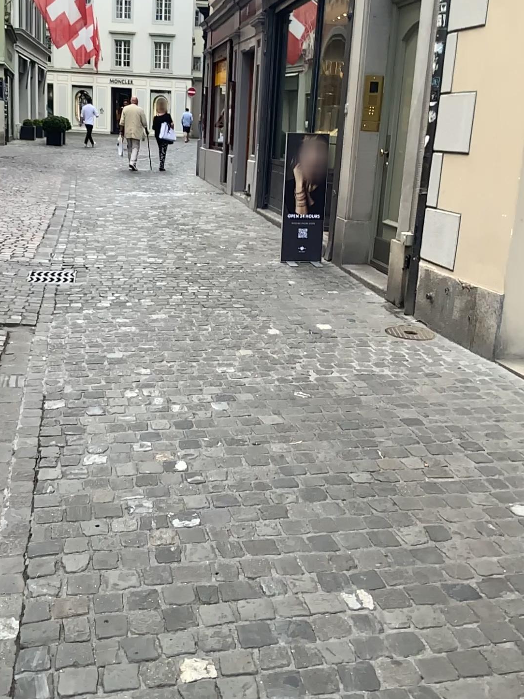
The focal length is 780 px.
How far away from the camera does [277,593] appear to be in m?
2.37

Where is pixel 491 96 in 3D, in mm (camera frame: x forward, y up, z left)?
(4629, 1494, -1353)

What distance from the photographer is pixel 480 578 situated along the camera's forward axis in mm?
2509

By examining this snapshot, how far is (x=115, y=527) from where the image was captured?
2684 mm

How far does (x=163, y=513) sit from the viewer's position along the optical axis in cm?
280

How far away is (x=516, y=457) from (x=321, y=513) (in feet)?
3.36

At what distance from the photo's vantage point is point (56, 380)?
398 cm

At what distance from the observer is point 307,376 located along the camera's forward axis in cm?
424

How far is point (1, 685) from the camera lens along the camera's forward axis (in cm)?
193

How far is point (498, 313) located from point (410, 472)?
1.77m

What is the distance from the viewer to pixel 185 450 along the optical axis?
3319 millimetres

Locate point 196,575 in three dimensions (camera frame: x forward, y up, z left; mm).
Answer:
(2432, -689, 201)

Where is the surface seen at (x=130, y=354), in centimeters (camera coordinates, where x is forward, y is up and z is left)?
(441, -3, 74)

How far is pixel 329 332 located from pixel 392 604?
2.77 m

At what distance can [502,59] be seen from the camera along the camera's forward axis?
4.53 m

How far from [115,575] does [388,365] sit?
245cm
